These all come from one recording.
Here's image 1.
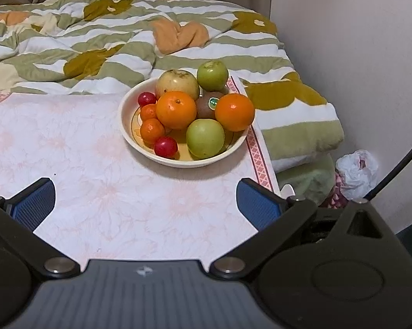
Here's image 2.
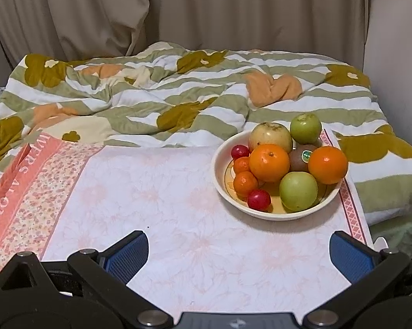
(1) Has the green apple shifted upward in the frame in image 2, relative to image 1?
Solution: No.
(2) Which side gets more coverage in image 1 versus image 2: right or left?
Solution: Right.
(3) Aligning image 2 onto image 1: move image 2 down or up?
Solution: Up.
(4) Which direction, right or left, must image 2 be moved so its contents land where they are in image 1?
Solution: Left.
